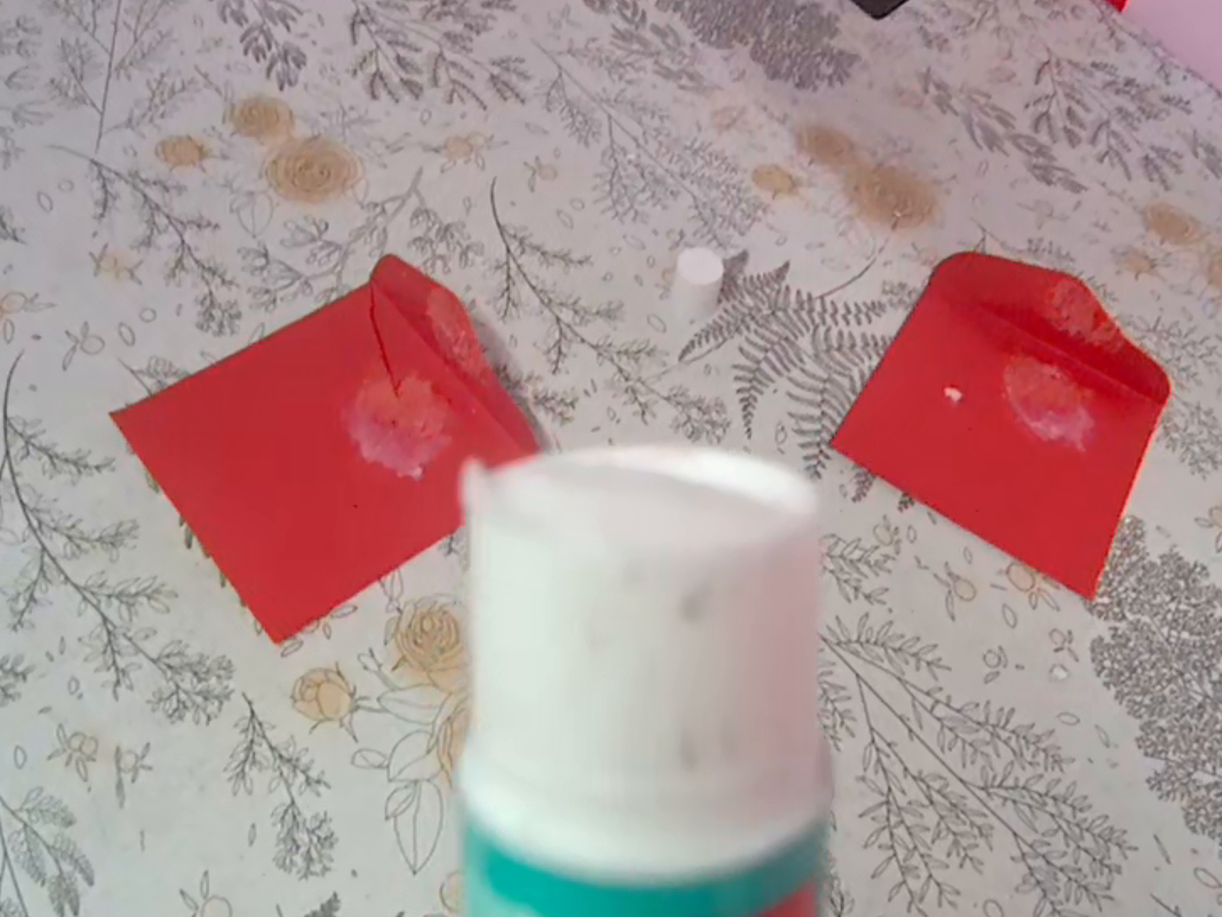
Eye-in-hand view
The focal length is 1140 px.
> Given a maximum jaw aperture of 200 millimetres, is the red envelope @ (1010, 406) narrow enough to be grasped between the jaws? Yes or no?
Yes.
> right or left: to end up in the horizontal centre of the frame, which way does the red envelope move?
left
